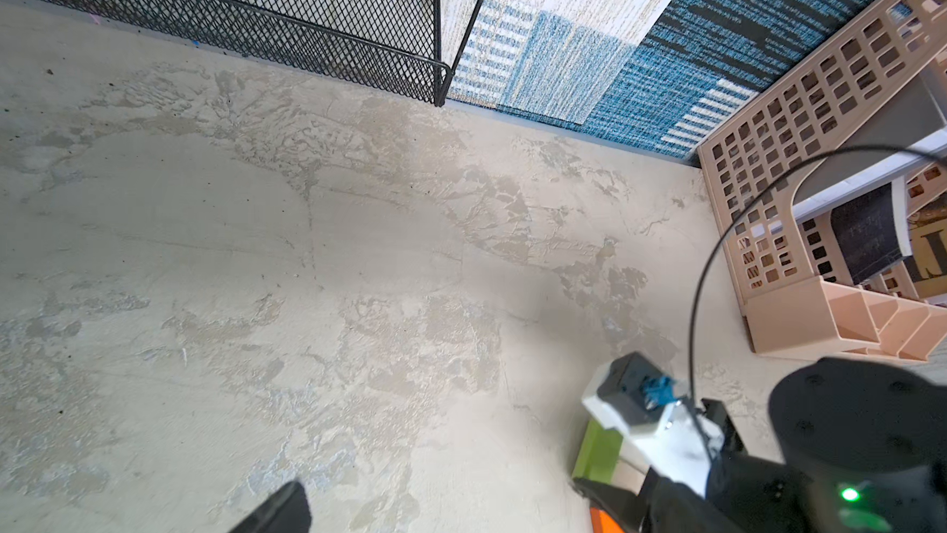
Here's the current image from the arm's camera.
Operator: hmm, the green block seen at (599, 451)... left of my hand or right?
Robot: right
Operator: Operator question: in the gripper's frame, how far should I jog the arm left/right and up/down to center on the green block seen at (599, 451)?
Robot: right by 9.1 centimetres and down by 16.5 centimetres
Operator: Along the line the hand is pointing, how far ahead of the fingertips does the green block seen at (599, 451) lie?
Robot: about 16.0 centimetres
